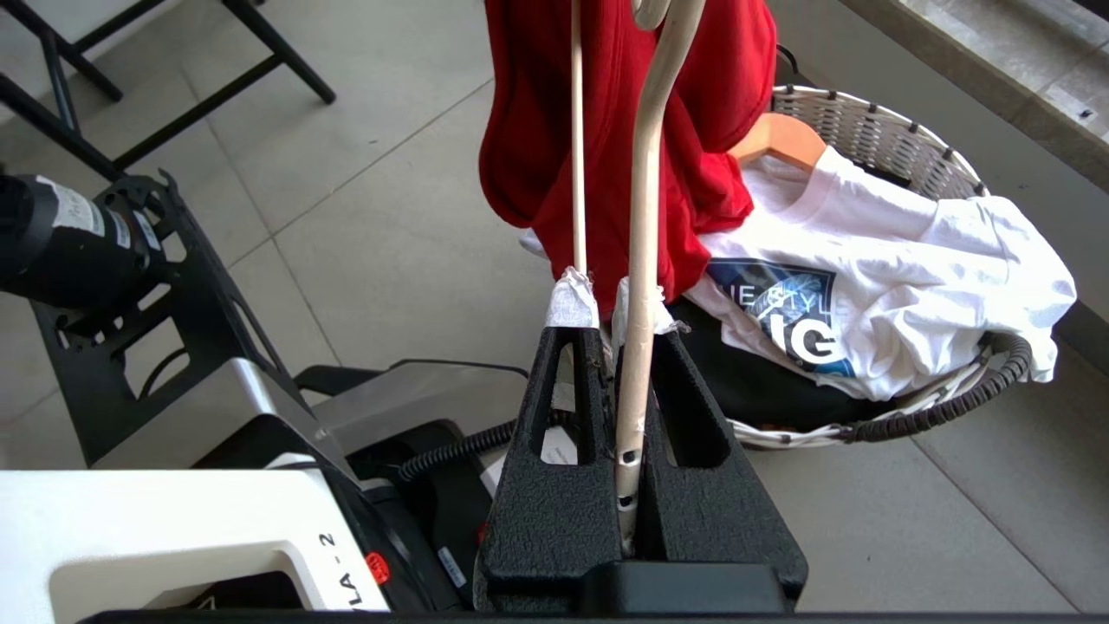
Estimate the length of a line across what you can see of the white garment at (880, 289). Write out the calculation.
True span: about 18.4 cm
Endpoints: (850, 394), (910, 191)
Span in the image = sqrt((910 - 850)^2 + (394 - 191)^2) = 212 px
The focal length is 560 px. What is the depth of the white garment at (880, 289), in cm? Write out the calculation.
Distance from the camera = focal length * true span / span in the image = 560 * 18.4 / 212 = 48.6 cm
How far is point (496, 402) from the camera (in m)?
0.596
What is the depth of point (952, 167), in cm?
49.4
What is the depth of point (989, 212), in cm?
45.1
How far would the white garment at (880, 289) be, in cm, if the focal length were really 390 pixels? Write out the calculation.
Distance from the camera = focal length * true span / span in the image = 390 * 18.4 / 212 = 33.8 cm
